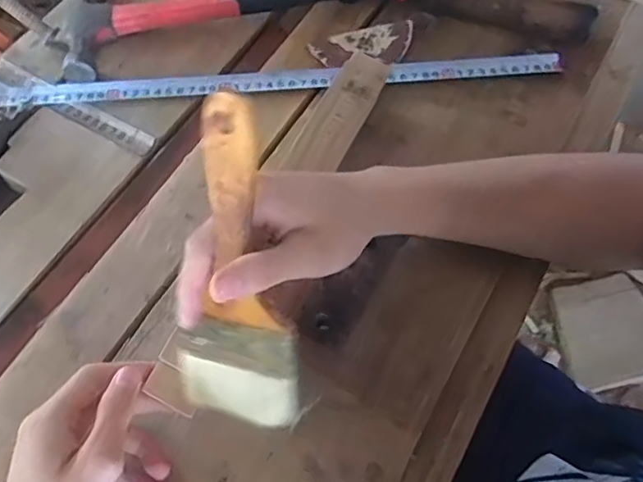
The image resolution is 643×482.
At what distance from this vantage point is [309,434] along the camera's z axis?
37.9 cm

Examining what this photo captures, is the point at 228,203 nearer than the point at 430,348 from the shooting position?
Yes

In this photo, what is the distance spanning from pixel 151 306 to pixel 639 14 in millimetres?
530

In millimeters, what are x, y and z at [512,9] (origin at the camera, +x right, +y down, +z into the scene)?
(168, -205, 527)

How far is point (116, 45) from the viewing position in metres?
0.53

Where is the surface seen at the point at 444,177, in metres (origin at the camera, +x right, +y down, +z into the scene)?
(0.079, -0.041, 0.385)

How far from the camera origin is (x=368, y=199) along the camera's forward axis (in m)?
0.36

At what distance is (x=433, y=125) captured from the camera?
498mm

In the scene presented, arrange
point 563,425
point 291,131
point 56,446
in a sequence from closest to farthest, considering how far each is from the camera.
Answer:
1. point 56,446
2. point 291,131
3. point 563,425

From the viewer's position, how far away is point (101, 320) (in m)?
0.41

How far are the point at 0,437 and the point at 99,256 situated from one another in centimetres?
14.2

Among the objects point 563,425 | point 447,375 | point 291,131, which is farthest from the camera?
point 563,425

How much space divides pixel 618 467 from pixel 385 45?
419 millimetres

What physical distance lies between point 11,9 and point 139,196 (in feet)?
0.74

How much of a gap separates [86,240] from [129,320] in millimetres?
79

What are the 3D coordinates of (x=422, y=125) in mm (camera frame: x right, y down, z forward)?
(85, -97, 499)

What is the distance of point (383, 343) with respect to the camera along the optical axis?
405 mm

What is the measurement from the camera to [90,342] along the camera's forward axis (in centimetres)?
40.4

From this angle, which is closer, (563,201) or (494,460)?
(563,201)

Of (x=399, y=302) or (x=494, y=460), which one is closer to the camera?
(x=399, y=302)

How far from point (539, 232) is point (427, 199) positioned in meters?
0.10

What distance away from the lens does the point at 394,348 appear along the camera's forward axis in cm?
40.5

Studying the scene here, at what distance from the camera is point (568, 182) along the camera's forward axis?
0.41 meters
